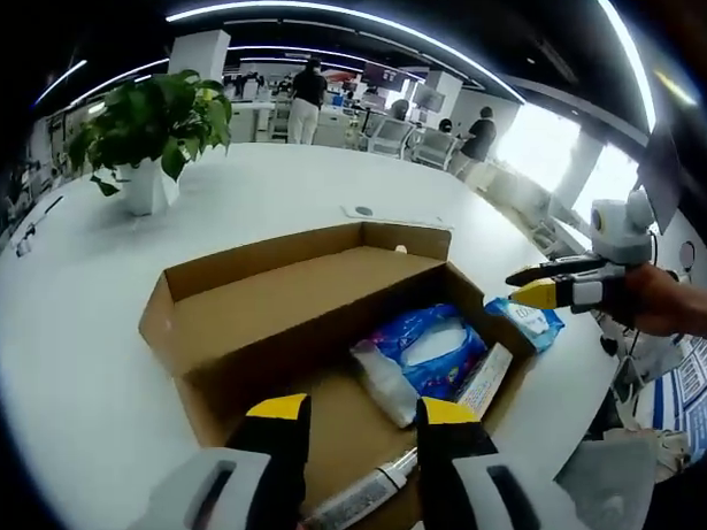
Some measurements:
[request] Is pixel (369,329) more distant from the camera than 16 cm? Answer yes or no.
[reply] yes
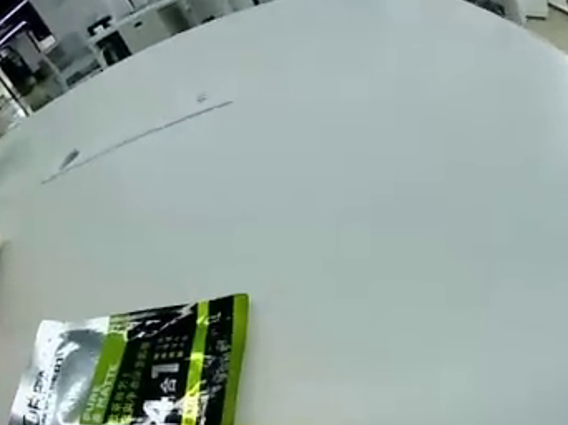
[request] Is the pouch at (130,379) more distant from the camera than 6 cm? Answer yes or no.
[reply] yes
